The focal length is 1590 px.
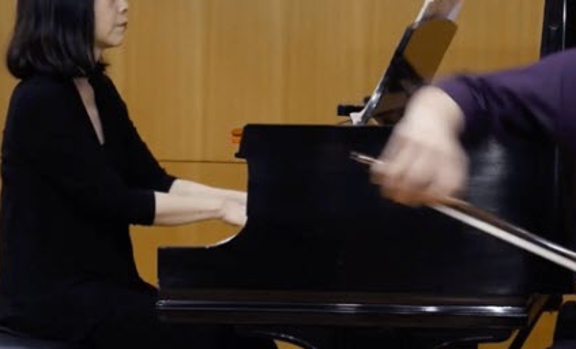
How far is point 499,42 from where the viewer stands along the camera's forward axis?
4585 mm

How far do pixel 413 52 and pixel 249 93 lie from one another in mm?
1927

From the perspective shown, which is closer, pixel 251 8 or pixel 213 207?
pixel 213 207

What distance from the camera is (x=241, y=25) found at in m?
4.70

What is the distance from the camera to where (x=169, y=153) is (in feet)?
15.5

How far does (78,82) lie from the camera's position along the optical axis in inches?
121

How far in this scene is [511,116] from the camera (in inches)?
81.4

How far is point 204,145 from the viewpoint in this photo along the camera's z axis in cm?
472

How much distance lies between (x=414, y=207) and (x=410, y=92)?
51 cm

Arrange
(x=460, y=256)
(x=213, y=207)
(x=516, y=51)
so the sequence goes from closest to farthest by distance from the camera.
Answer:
(x=460, y=256) < (x=213, y=207) < (x=516, y=51)

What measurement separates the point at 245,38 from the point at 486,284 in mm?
2459

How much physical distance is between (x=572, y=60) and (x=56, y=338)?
1.24 meters

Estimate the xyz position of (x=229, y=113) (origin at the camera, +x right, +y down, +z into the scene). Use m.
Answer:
(-0.17, -0.18, 4.72)

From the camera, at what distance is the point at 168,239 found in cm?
484

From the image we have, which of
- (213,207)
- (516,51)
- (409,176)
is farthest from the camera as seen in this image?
(516,51)

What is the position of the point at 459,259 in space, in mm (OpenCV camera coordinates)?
(253, 125, 2342)

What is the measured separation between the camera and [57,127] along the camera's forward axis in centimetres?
293

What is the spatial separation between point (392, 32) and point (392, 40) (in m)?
0.03

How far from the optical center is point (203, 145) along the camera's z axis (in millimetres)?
4723

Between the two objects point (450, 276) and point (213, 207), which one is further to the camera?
point (213, 207)

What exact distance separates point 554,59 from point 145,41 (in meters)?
2.77

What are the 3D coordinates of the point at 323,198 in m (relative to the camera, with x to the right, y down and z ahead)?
(0.05, 0.04, 2.37)

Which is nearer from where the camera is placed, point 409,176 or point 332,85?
point 409,176
